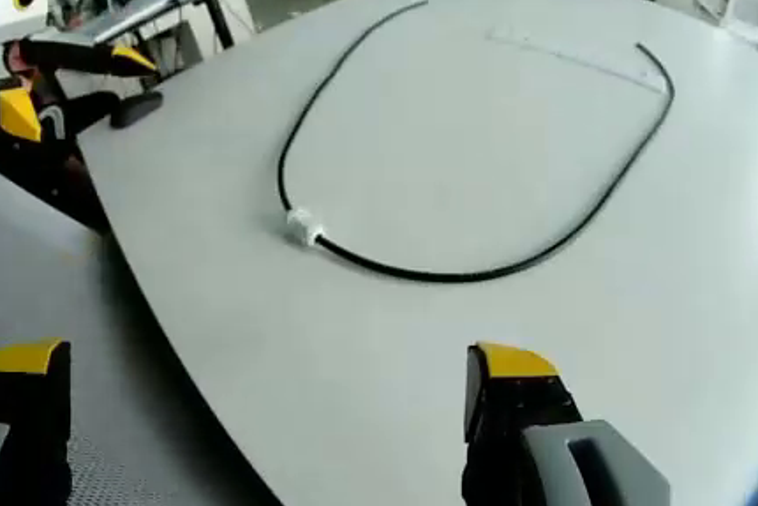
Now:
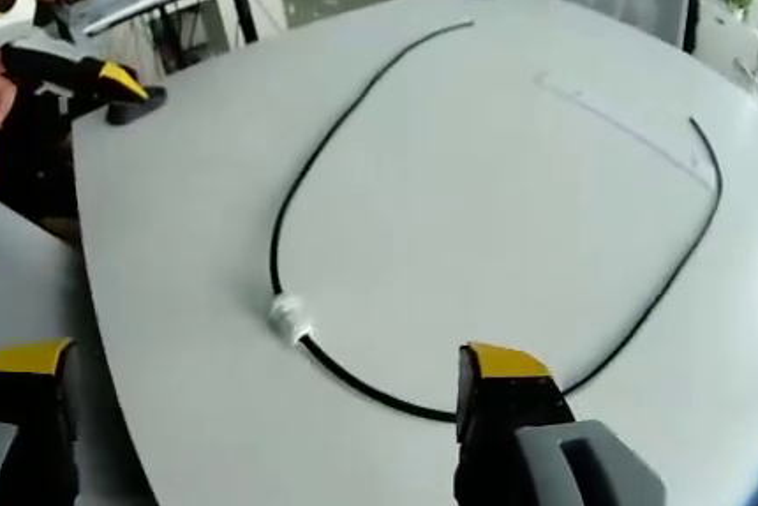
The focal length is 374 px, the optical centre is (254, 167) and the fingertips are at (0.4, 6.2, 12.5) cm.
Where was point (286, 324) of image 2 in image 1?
[300, 230]
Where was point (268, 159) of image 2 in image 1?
[263, 125]
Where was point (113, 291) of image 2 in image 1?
[143, 246]
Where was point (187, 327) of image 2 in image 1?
[214, 253]
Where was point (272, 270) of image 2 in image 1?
[281, 195]
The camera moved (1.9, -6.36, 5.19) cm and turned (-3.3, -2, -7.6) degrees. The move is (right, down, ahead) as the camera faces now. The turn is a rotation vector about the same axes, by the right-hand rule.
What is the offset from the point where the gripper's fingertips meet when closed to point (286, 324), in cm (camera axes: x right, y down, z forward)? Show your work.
Match in image 1: (300, 230)
Lens distortion: too large to triangulate
Estimated depth ≈ 21.8 cm
Right of the camera ≈ 2.0 cm
Down from the camera ≈ 9.8 cm
From the fingertips = (right, down, depth) − fingertips = (2.0, 9.8, 21.8) − (0.4, 6.2, 12.5) = (1.6, 3.6, 9.3) cm
Would closing now pinch that exact spot? no
